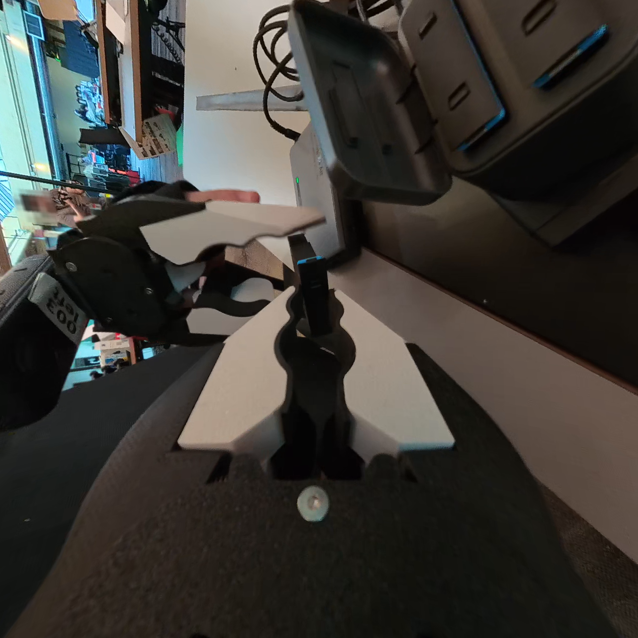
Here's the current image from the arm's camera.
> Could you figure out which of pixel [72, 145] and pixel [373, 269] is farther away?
Pixel [72, 145].
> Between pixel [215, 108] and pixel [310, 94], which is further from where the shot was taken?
Pixel [215, 108].
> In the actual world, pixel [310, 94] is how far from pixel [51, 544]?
Approximately 35.3 cm.
